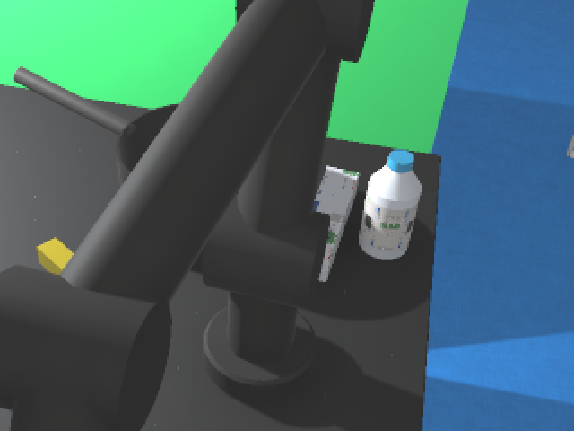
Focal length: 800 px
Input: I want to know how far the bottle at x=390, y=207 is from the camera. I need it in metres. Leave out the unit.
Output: 0.988
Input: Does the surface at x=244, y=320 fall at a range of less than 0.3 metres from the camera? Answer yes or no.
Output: No.
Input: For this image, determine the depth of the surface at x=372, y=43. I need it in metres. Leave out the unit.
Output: 1.474
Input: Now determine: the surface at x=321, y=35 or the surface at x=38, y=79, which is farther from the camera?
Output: surface at x=38, y=79
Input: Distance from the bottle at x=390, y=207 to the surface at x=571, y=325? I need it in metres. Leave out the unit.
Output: 1.319
